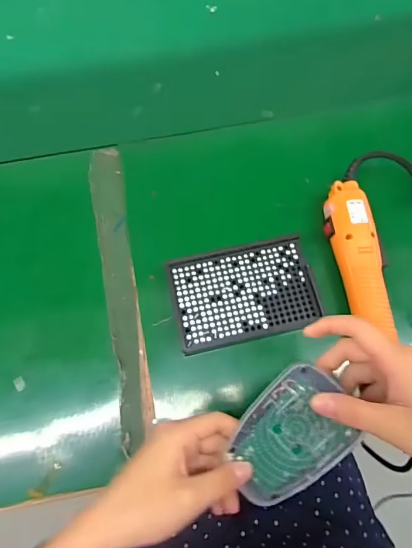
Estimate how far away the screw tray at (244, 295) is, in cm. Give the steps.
Edges: (175, 309), (313, 278)
Real size ~ 13.9 cm
Size in the image = sqrt((313 - 175)**2 + (309 - 278)**2) = 141 px
Focal length ~ 400 px
Depth = focal length * real size / size in the image = 400 * 13.9 / 141 = 39.4 cm
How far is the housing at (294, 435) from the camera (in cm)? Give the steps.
Edges: (235, 459), (333, 376)
Real size ~ 9.1 cm
Size in the image = sqrt((333 - 235)**2 + (459 - 376)**2) = 128 px
Depth = focal length * real size / size in the image = 400 * 9.1 / 128 = 28.4 cm
